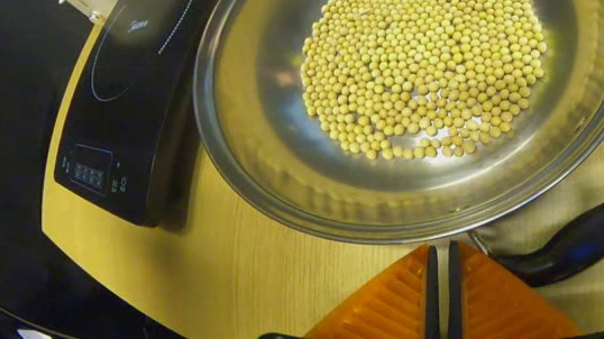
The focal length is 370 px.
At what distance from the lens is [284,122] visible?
22.5cm

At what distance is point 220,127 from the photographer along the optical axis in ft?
0.664

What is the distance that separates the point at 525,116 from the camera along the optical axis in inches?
6.29

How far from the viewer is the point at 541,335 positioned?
7.4cm

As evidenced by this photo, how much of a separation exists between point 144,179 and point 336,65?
18.0 cm

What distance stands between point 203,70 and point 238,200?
11.4cm

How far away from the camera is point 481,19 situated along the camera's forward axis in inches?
7.09

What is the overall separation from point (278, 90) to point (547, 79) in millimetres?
167

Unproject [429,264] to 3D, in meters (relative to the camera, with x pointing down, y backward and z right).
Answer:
(0.042, -0.126, 0.044)

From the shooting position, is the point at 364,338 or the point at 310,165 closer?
the point at 364,338

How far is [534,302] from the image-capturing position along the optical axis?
0.088m

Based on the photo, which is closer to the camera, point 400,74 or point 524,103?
point 524,103

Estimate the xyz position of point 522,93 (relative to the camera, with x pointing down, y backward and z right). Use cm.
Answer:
(-4.4, -16.2, 11.7)

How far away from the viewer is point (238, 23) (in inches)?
8.91

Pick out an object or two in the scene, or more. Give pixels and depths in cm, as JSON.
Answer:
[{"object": "pot", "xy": [420, 54], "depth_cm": 19.9}]

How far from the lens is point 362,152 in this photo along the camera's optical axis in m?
0.207

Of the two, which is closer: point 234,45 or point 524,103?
point 524,103

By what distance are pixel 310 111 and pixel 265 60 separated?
0.171 feet
